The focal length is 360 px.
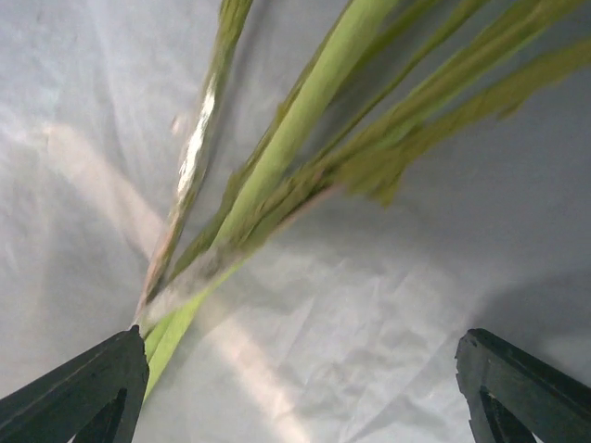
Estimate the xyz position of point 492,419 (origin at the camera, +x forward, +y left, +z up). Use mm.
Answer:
(81, -44, -44)

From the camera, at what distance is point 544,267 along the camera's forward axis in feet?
0.28

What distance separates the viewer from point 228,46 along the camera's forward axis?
0.11 meters

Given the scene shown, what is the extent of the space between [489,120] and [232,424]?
0.489 feet

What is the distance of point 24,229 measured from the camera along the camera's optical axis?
216 millimetres

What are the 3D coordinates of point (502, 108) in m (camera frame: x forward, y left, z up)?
(0.082, -0.047, 0.025)

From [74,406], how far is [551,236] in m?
0.10

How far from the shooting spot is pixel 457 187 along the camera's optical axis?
0.09 meters

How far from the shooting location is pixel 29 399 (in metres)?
0.06

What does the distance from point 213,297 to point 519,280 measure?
0.341ft

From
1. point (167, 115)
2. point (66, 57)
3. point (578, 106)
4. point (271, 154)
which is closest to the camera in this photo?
point (578, 106)

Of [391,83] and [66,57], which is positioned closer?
[391,83]

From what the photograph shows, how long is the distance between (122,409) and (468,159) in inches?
3.97

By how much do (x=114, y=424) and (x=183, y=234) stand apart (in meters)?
0.08

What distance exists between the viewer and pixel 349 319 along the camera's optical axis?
0.11 meters

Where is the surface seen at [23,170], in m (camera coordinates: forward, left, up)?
(0.200, 0.153, 0.028)

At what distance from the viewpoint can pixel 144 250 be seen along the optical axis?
0.16m

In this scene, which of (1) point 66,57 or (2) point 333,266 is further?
(1) point 66,57

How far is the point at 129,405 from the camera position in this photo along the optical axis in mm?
85

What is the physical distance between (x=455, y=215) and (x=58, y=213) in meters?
0.20

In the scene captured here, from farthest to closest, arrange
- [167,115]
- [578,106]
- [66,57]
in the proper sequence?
1. [66,57]
2. [167,115]
3. [578,106]

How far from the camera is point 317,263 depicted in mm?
116

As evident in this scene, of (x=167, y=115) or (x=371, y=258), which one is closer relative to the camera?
(x=371, y=258)
